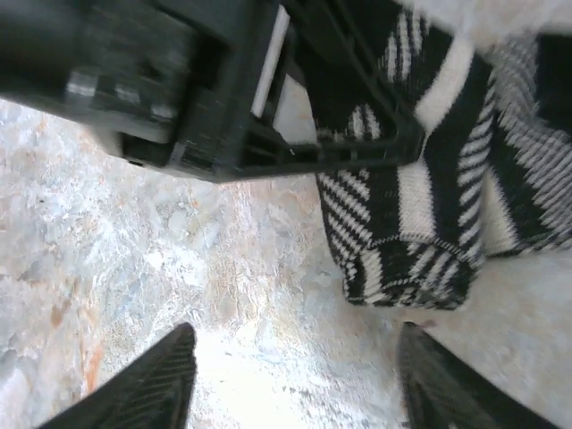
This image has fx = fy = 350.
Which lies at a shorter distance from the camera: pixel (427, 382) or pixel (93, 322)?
Pixel (427, 382)
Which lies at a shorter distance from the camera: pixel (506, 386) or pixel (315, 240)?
Pixel (506, 386)
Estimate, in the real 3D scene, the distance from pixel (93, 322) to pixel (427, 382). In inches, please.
7.3 inches
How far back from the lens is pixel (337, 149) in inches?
4.2 inches
